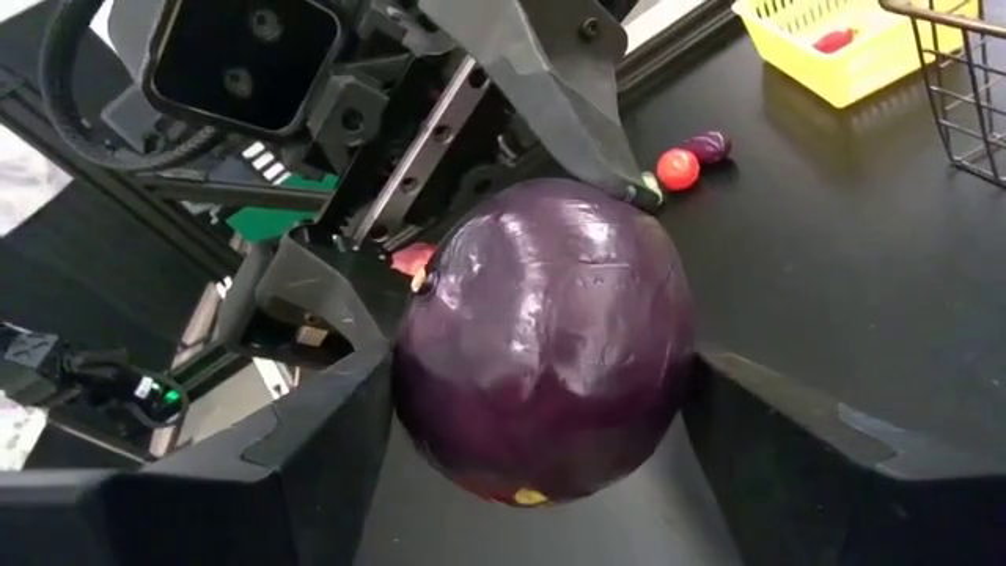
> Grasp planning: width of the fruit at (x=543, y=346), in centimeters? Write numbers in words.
Five centimetres.
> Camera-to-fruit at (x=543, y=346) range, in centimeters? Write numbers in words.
Eight centimetres.
